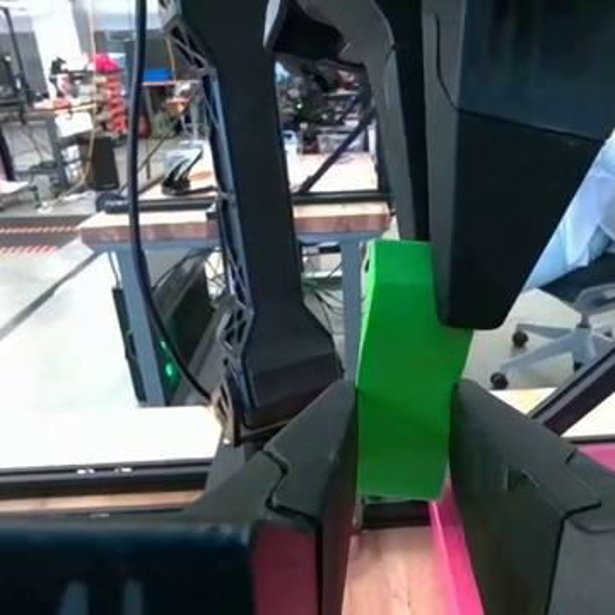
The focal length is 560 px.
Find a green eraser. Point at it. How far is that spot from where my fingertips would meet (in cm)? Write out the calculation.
Where the fingertips would meet: at (410, 409), depth ≈ 11.0 cm
Green eraser: at (404, 369), depth ≈ 10.2 cm
Forward = object depth - fingertip depth = 10.2 - 11.0 = -0.8 cm
Right of the fingertips ≈ -0.2 cm
Down from the fingertips ≈ -0.9 cm
Straight-line distance = √(forward² + right² + down²) = √((-0.8)² + (-0.2)² + (-0.9)²) = 1.2 cm
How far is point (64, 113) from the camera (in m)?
4.451
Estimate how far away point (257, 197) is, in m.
0.369
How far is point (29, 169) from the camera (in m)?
4.697
